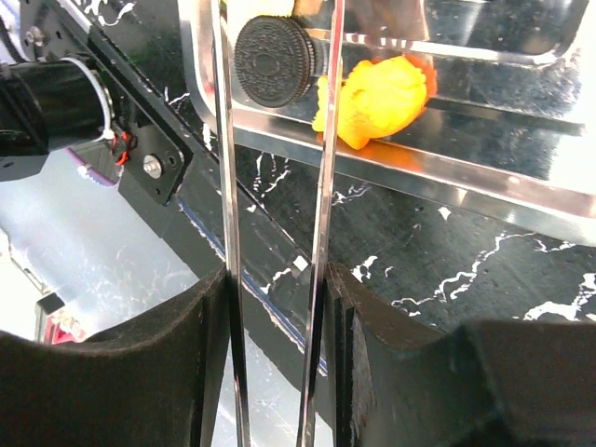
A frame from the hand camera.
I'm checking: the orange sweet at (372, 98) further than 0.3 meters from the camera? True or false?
False

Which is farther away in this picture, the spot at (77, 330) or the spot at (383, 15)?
spot at (77, 330)

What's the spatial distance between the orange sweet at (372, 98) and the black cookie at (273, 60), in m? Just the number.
0.058

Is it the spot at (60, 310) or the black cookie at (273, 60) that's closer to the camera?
black cookie at (273, 60)

